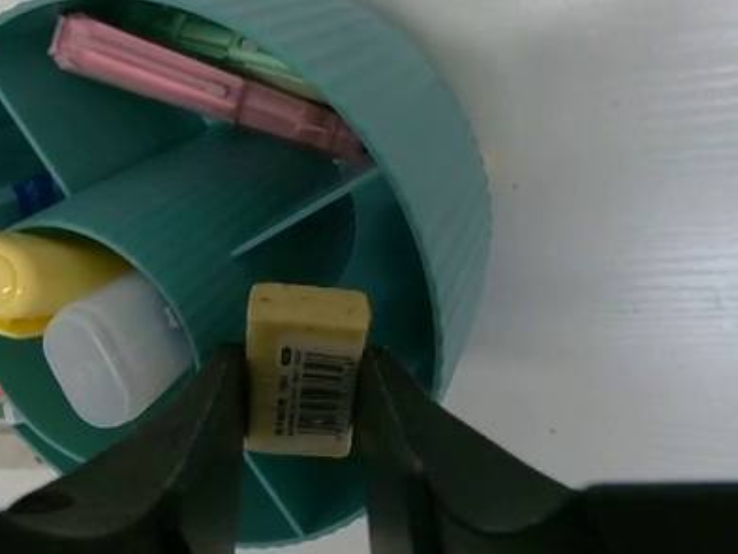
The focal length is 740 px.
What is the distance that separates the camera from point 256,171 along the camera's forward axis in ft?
0.62

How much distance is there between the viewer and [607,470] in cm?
26.7

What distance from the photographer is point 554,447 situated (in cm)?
27.0

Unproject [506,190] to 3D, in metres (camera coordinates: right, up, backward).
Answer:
(0.043, 0.028, -0.237)

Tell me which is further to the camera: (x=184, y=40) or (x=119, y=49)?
(x=184, y=40)

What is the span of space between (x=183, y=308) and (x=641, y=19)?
0.489 ft

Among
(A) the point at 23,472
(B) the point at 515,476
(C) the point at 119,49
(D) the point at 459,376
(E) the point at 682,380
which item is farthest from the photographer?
(A) the point at 23,472

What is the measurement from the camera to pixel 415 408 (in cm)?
10.6

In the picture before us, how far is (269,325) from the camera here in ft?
0.43

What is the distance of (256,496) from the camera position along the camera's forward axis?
0.20 metres

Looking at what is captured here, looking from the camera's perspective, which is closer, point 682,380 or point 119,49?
point 119,49

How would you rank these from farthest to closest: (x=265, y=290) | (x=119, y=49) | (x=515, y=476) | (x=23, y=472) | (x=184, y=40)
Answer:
1. (x=23, y=472)
2. (x=184, y=40)
3. (x=119, y=49)
4. (x=265, y=290)
5. (x=515, y=476)

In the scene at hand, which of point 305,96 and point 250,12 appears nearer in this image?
point 250,12

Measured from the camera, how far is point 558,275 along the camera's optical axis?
24.3cm

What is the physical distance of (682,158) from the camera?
0.22 metres

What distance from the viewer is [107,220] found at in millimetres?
145

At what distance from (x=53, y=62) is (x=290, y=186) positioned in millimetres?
67

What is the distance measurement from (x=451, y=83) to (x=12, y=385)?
0.495 ft

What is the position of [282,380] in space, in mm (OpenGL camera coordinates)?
(-16, -19, -136)

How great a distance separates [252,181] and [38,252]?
63mm

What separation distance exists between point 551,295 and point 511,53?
0.08 meters

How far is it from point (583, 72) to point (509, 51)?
0.071 ft

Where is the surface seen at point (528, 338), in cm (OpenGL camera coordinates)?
(5.4, -2.1, -25.5)
